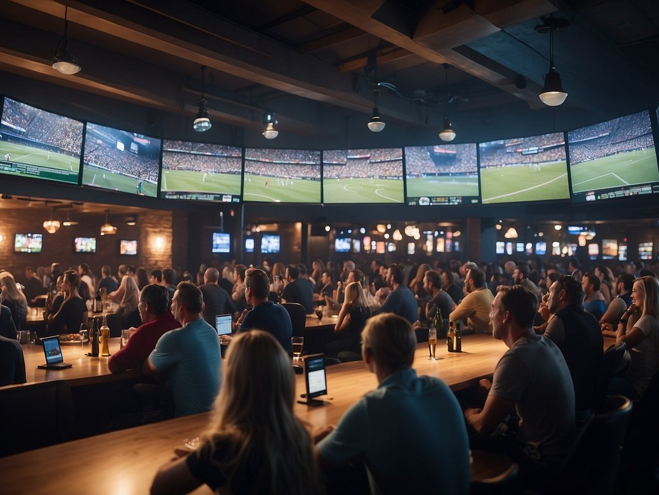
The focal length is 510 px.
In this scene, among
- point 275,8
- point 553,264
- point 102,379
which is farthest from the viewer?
point 553,264

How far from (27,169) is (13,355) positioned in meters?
5.65

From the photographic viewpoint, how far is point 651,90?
10.4m

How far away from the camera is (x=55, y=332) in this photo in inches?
224

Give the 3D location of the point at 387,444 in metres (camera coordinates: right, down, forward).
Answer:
(0.20, 0.67, 1.77)

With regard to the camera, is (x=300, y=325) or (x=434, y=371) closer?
(x=434, y=371)

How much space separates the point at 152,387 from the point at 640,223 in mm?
21097

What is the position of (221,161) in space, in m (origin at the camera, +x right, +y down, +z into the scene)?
(-2.31, -1.83, 10.75)

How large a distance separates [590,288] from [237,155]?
284 inches

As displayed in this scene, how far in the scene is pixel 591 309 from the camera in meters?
6.64

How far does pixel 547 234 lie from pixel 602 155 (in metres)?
15.2

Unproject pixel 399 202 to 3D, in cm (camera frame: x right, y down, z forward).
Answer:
(150, -97, 1125)

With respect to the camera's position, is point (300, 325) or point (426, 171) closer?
point (300, 325)

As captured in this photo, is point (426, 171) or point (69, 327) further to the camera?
point (426, 171)

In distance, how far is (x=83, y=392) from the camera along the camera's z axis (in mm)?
4309

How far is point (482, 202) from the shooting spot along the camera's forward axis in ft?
35.4

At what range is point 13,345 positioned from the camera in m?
3.12

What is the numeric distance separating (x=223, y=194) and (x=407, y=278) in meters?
5.29

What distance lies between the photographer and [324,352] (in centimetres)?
745

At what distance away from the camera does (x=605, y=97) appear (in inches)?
415

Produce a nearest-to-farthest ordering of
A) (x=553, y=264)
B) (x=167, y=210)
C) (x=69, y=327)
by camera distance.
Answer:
(x=69, y=327) → (x=167, y=210) → (x=553, y=264)

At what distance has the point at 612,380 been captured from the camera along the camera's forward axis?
4.81 m

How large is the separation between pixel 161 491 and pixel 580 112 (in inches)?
526
